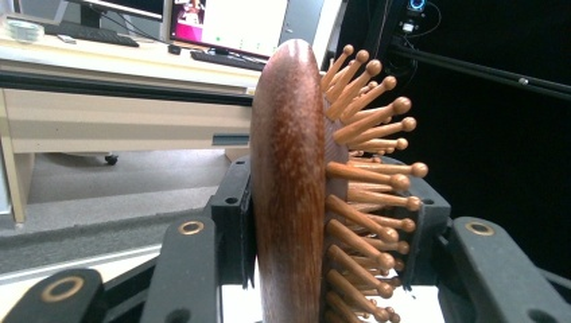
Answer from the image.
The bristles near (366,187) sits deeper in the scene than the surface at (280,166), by 2 cm.
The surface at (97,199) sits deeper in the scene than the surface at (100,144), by 19 cm.
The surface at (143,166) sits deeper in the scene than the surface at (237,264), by 172 cm.
